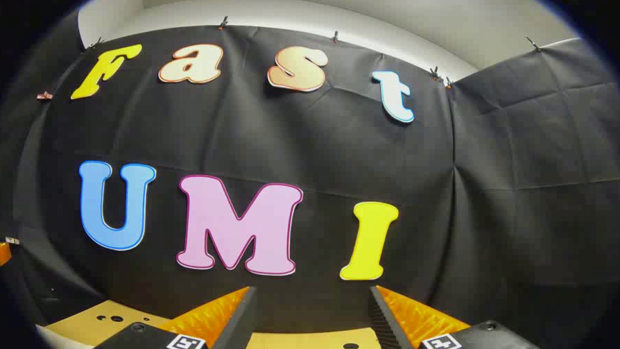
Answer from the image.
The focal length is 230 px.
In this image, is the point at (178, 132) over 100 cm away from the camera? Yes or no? No
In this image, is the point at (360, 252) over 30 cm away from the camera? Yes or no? Yes
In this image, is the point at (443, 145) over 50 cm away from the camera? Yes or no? Yes
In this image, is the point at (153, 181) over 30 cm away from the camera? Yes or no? Yes
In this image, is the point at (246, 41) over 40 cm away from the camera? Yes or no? Yes
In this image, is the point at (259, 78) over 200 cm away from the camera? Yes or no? No
